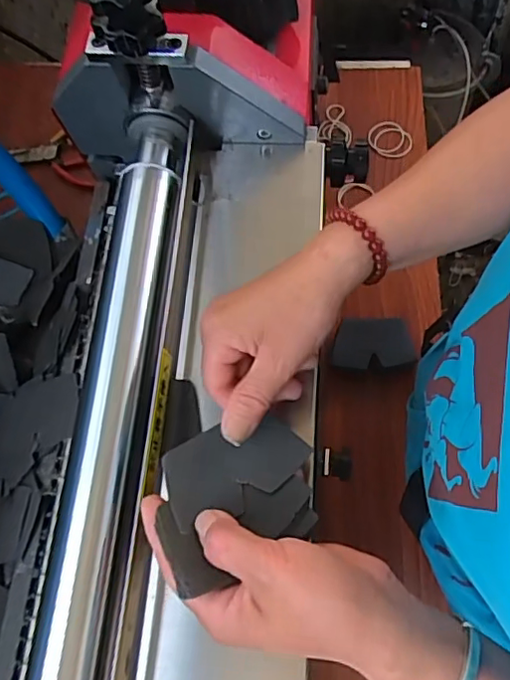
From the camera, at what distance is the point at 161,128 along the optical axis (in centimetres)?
45.4

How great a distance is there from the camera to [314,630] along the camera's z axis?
0.278 meters

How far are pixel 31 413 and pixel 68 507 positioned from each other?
0.086 meters

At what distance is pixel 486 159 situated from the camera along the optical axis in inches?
13.61

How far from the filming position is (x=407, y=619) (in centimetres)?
28.2

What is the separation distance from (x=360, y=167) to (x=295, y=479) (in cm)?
28.7

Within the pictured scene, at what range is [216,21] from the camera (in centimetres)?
46.2

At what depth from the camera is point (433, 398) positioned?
0.340m

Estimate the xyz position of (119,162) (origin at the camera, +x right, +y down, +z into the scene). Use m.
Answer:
(-0.114, -0.161, 0.535)

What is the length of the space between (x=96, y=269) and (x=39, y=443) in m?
0.144

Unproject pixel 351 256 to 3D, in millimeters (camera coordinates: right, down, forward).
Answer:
(61, -50, 335)

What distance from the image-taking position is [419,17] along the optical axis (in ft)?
3.628

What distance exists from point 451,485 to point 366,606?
0.233ft

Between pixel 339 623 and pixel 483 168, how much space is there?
0.273 meters

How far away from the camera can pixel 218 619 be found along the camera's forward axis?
30.0 centimetres

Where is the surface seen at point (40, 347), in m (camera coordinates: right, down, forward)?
(-0.172, 0.004, 0.519)

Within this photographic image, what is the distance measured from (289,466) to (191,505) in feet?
0.200

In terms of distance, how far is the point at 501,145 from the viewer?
0.345 meters
